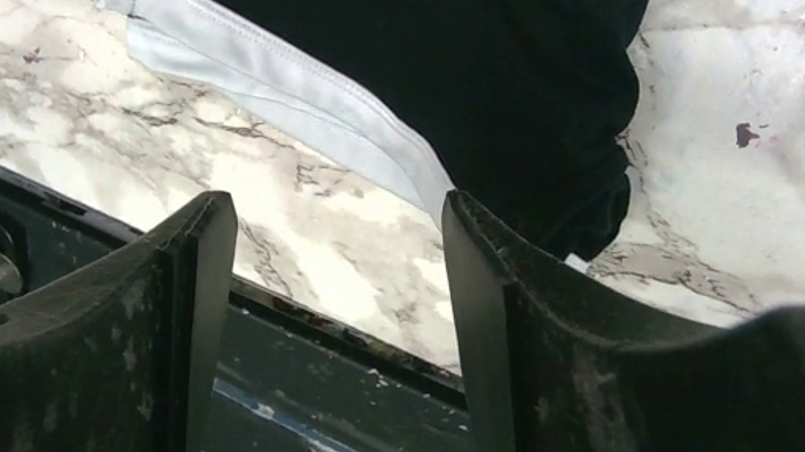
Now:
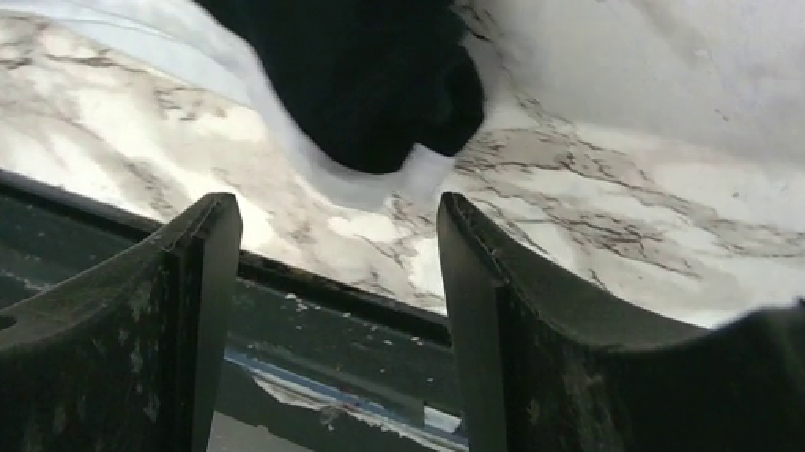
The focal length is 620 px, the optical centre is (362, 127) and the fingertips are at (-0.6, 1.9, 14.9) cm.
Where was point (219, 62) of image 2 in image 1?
[386, 151]
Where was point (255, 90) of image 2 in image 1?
[423, 181]
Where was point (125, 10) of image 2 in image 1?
[305, 94]
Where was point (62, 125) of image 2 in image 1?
[187, 182]
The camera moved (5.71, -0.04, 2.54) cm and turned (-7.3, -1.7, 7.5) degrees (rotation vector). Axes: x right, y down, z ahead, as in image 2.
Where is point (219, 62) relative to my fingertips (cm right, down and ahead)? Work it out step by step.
Match in image 1: (386, 151)
Lens distortion: small
With the camera's turn undone = (386, 151) rotated by (7.3, 1.7, -7.5) degrees = (402, 67)
Disparity in x = 402 - 219 = 183 px
Pixels from centre = 402 - 362 = 40 px
Depth = (focal length * move right - pixels from centre * move ahead) / disparity = (620 * 5.71 - 40 * 2.54) / 183 = (3540.2 - 101.6) / 183 = 3438.6 / 183 = 18.8 cm
Right of the camera = (x - centre x) * depth / focal length = (219 - 362) * 18.8 / 620 = -4.3 cm
Down from the camera = (y - centre y) * depth / focal length = (62 - 127) * 18.8 / 620 = -2.0 cm
Offset = (right, down, depth) - fingertips = (-4.3, -2.0, 18.8) - (-0.6, 1.9, 14.9) = (-3.7, -3.9, 3.9) cm
Is that point where the fingertips would close? no
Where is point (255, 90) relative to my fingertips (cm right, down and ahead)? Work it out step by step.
Match in image 1: (423, 181)
Lens distortion: small
With the camera's turn undone = (423, 181) rotated by (7.3, 1.7, -7.5) degrees = (443, 92)
Disparity in x = 443 - 255 = 188 px
Pixels from centre = 443 - 362 = 81 px
Depth = (focal length * move right - pixels from centre * move ahead) / disparity = (620 * 5.71 - 81 * 2.54) / 188 = (3540.2 - 205.74) / 188 = 3334.46 / 188 = 17.7 cm
Right of the camera = (x - centre x) * depth / focal length = (255 - 362) * 17.7 / 620 = -3.1 cm
Down from the camera = (y - centre y) * depth / focal length = (90 - 127) * 17.7 / 620 = -1.1 cm
Offset = (right, down, depth) - fingertips = (-3.1, -1.1, 17.7) - (-0.6, 1.9, 14.9) = (-2.5, -3.0, 2.8) cm
Is that point where the fingertips would close? no
